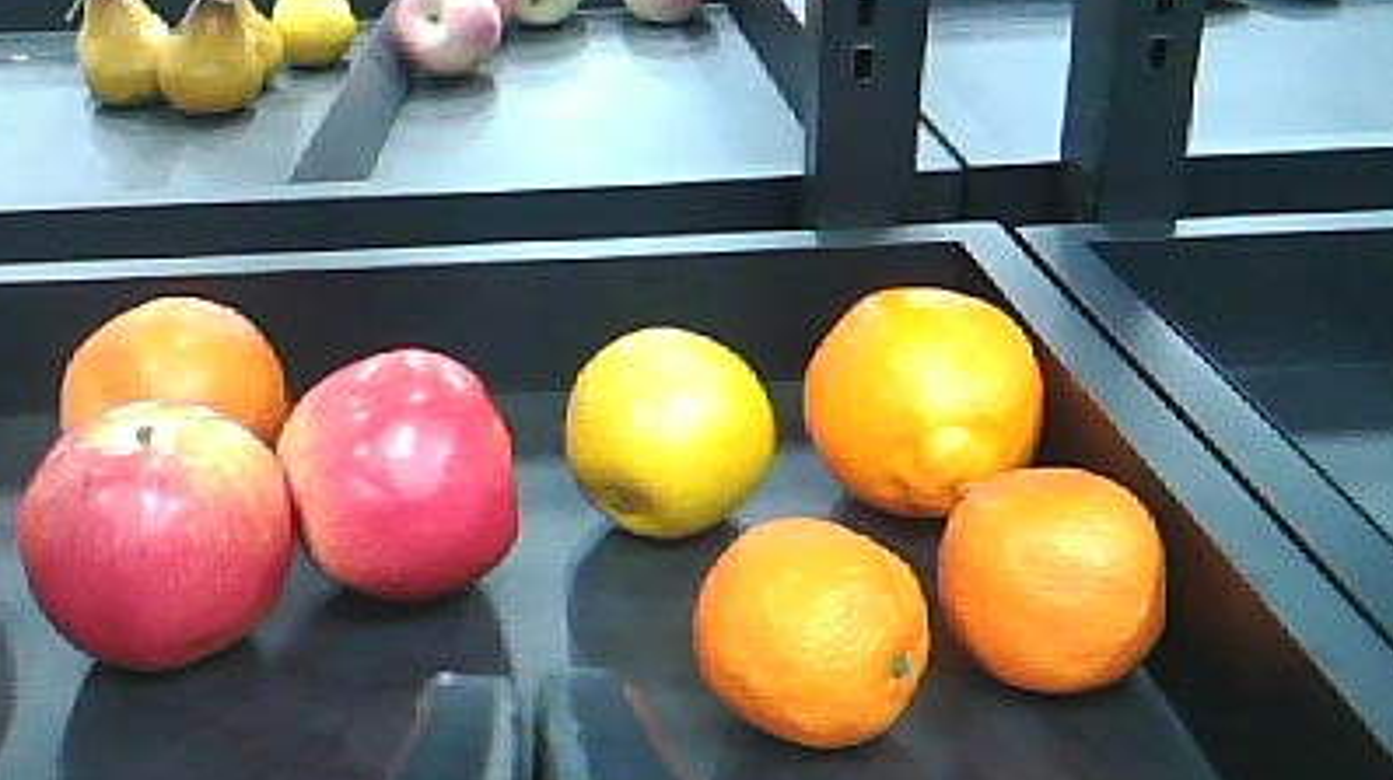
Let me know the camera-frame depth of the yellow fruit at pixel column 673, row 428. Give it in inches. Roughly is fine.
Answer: approx. 26 in
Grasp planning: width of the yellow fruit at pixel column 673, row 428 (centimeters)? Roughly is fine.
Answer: approx. 8 cm
